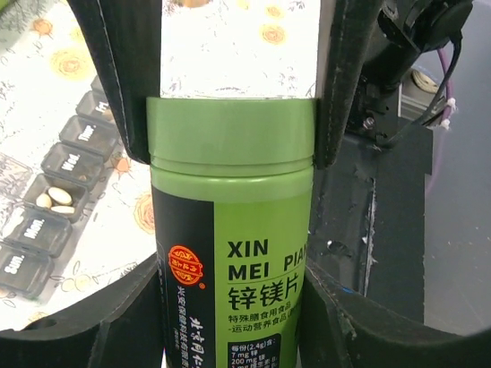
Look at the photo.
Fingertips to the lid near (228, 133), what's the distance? 7.8 cm
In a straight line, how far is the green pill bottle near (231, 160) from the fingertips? 7.3 cm
